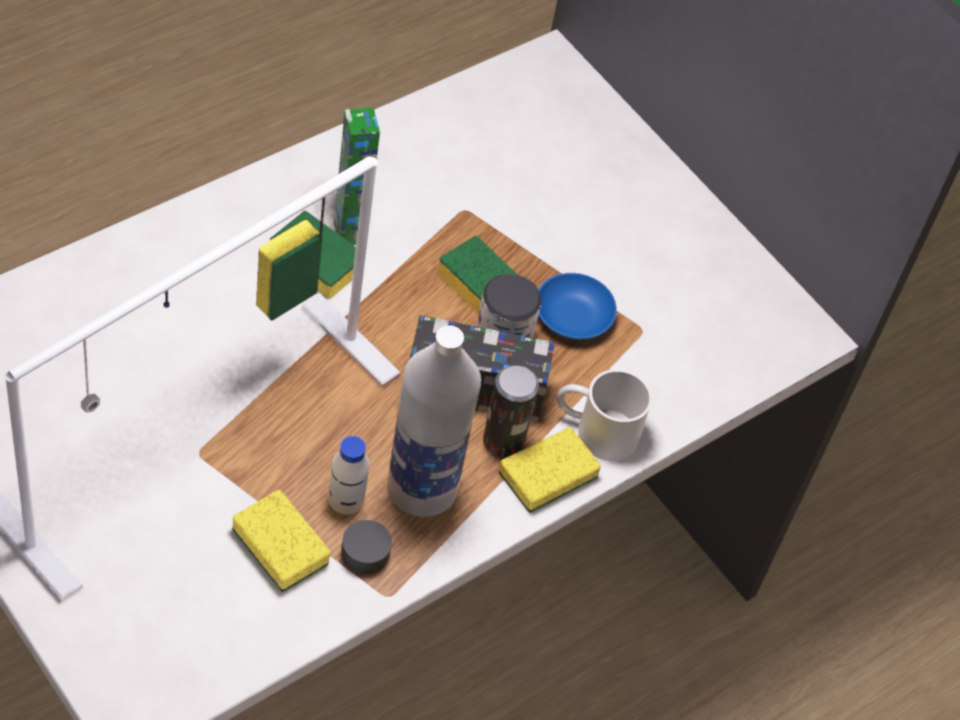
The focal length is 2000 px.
<question>From the camera, how far is the can located at column 510, row 411, in m?</question>
<answer>around 2.41 m</answer>
<question>What's the depth to the bottle located at column 349, row 476, in m?</question>
<answer>around 2.36 m</answer>
<question>Camera-to-sponge located at column 549, row 469 range, in m?</question>
<answer>around 2.46 m</answer>
<question>Say the depth of pixel column 832, row 513. [m]</question>
<answer>around 3.34 m</answer>
<question>From the camera, how far is pixel column 595, row 384, in m?</question>
<answer>around 2.49 m</answer>
<question>How far back from the lens is pixel column 284, row 535, in m?</question>
<answer>around 2.36 m</answer>
<question>Pixel column 280, row 535 — depth, in m?</question>
<answer>around 2.36 m</answer>
